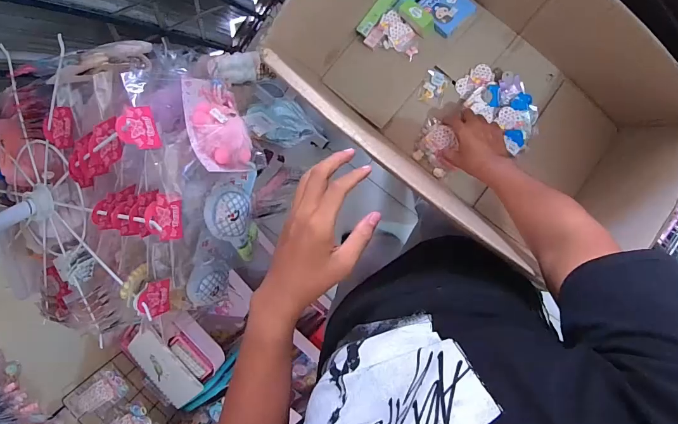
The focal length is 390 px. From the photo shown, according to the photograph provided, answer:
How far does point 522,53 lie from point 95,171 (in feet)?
2.401

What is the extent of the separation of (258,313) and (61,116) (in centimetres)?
31.5

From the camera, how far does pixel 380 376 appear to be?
0.309m

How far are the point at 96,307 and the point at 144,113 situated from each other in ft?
0.830

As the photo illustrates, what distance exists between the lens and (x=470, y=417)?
7.90 inches

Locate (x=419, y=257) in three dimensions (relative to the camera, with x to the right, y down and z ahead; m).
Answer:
(0.147, 0.087, 0.713)

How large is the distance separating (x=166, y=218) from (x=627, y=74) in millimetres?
653

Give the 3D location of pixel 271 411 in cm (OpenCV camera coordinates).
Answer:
(-7.7, 21.4, 37.7)

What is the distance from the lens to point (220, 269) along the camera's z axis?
483mm

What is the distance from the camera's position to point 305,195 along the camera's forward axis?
40.4 centimetres

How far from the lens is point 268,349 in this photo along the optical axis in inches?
14.88

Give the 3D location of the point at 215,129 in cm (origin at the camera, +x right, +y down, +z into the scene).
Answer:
(-13.5, -8.7, 40.5)

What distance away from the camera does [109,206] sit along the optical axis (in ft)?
1.196

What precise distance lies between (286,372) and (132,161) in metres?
0.273

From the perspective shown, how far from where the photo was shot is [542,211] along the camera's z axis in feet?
1.362

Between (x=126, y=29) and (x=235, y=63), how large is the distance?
0.454 metres

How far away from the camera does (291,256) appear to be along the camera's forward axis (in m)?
0.384

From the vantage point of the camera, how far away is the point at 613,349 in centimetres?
18.4
